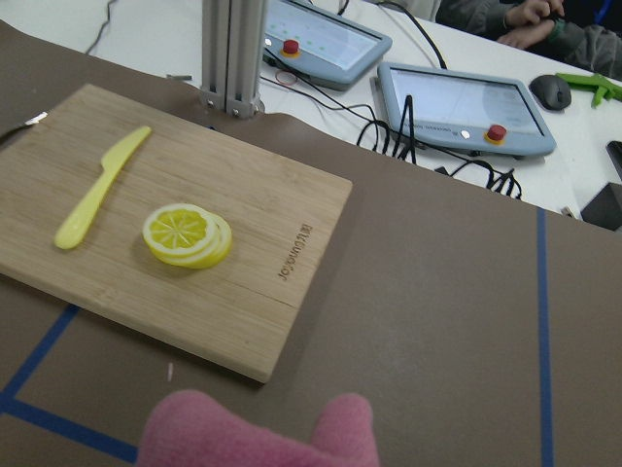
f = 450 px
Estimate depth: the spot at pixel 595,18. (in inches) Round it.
approximately 46 inches
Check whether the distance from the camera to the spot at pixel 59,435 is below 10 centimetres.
no
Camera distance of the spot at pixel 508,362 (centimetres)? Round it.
approximately 40 centimetres
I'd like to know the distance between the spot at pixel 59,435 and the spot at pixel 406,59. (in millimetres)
approximately 873 millimetres
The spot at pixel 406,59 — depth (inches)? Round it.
approximately 36 inches
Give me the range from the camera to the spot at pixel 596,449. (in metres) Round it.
approximately 0.36 metres
